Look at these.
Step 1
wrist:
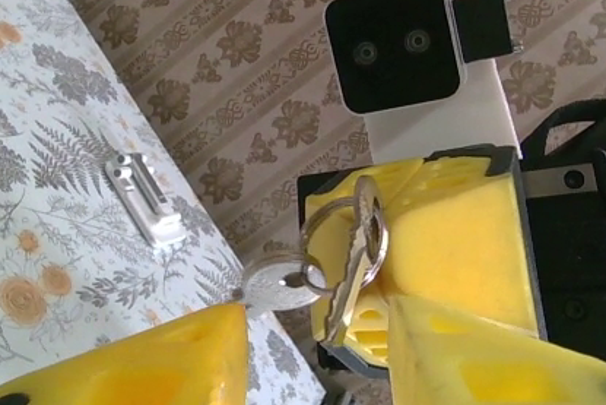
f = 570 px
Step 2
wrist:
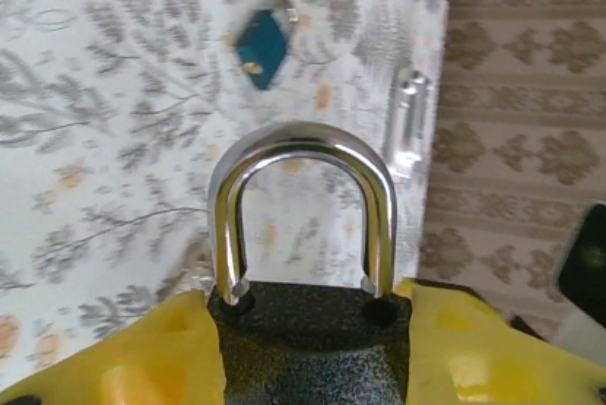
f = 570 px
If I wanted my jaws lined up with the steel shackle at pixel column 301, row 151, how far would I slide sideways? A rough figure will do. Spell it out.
left three millimetres

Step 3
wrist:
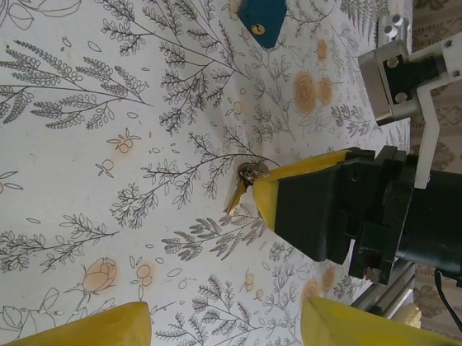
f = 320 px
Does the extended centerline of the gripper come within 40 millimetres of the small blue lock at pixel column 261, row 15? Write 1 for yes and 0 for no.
0

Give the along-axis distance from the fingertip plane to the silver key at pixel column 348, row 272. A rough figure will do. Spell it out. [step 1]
seventeen millimetres

